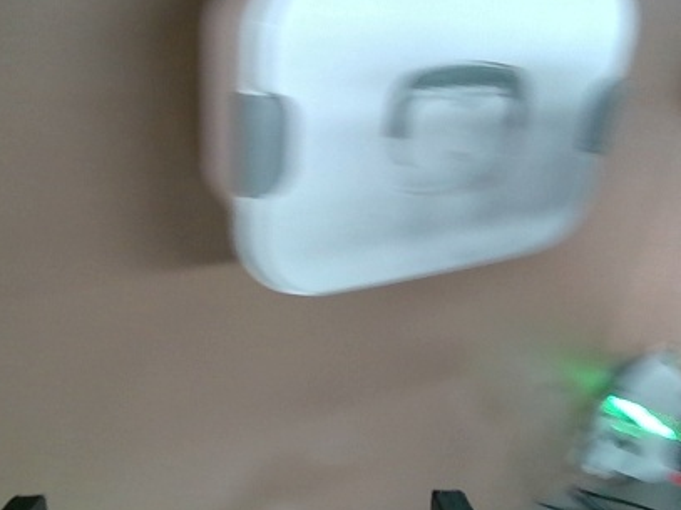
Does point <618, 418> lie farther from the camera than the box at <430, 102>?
Yes
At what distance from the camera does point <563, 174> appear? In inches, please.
It's 22.7 in away.
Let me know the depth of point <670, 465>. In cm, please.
Point <670, 465> sits about 113.3 cm away.
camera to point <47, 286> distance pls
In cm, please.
52.3 cm, roughly.
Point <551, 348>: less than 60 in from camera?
Yes
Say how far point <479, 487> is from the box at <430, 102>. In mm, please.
The distance is about 712 mm.
